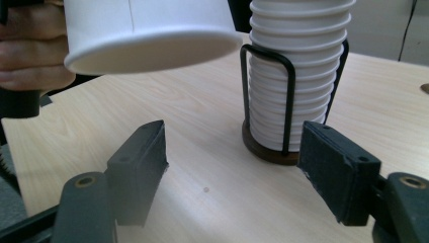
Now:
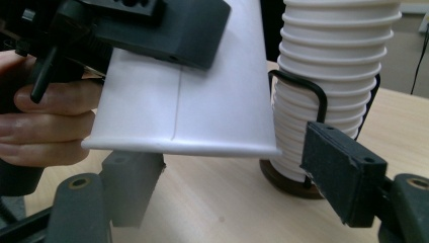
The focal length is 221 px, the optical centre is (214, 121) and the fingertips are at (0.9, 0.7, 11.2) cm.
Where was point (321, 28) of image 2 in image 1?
[285, 1]
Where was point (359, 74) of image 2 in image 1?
[325, 43]
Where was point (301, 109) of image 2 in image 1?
[272, 81]
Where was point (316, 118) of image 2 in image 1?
[286, 89]
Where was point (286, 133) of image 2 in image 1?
[264, 106]
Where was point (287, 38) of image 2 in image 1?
[256, 12]
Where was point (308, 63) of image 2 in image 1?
[275, 35]
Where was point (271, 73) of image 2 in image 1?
[244, 47]
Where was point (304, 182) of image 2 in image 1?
[282, 150]
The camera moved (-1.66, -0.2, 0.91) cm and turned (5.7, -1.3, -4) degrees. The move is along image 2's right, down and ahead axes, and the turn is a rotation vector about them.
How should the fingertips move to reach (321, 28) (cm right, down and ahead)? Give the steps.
Same point in image 1: (285, 1)
Lens distortion: small
Corrected for the turn = (285, 1) rotated by (-5.7, 1.3, 4) degrees = (294, 32)
Parallax in x = 294 − 321 = -27 px
Pixels from centre = 294 − 214 = 80 px
Depth = (focal length × move right − pixels from centre × move ahead) / parallax = (221 × (-1.66) − 80 × 0.91) / (-27) = (-366.86 − 72.8) / (-27) = -439.66 / (-27) = 16.3 cm
Right of the camera = (x − centre x) × depth / focal length = (321 − 214) × 16.3 / 221 = 7.9 cm
Down from the camera = (y − centre y) × depth / focal length = (28 − 121) × 16.3 / 221 = -6.9 cm
Offset = (right, down, depth) − fingertips = (7.9, -6.9, 16.3) − (0.9, 0.7, 11.2) = (7.0, -7.6, 5.1) cm
Is that point where the fingertips would close? no
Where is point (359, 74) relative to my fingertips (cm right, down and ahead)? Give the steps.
Same point in image 1: (325, 43)
Lens distortion: small
Corrected for the turn = (325, 43) rotated by (-5.7, 1.3, 4) degrees = (333, 74)
Parallax in x = 333 − 359 = -26 px
Pixels from centre = 333 − 214 = 119 px
Depth = (focal length × move right − pixels from centre × move ahead) / parallax = (221 × (-1.66) − 119 × 0.91) / (-26) = (-366.86 − 108.29) / (-26) = -475.15 / (-26) = 18.3 cm
Right of the camera ≈ 12.2 cm
Down from the camera ≈ -3.9 cm
Offset = (right, down, depth) − fingertips = (12.2, -3.9, 18.3) − (0.9, 0.7, 11.2) = (11.3, -4.6, 7.1) cm
Is that point where the fingertips would close? no
